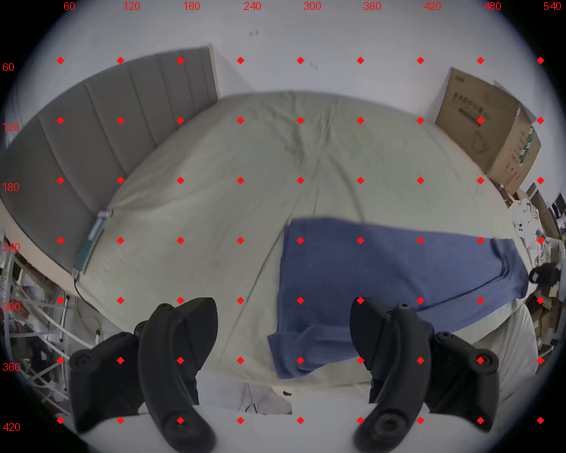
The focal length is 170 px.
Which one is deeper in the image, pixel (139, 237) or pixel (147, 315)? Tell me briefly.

Pixel (139, 237), by depth.

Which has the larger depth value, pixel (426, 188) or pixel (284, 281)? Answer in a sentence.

That's pixel (426, 188).

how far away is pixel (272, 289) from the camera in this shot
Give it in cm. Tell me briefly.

18.7 cm, roughly.

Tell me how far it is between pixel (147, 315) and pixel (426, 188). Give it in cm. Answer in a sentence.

That's roughly 55.4 cm.

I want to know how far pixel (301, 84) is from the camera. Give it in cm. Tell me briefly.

Maybe 76.8 cm.

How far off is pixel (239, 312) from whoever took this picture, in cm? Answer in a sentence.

I'd estimate 17.1 cm.

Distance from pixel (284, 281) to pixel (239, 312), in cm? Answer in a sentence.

I get 6.3 cm.

